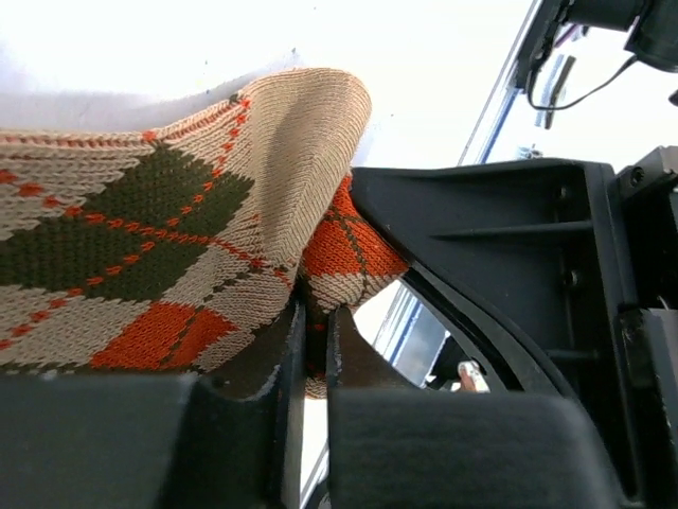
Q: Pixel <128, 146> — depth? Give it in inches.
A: 2.8 inches
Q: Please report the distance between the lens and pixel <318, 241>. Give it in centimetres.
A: 13.3 centimetres
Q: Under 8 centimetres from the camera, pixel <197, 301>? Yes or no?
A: No
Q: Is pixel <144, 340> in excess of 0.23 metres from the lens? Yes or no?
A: No
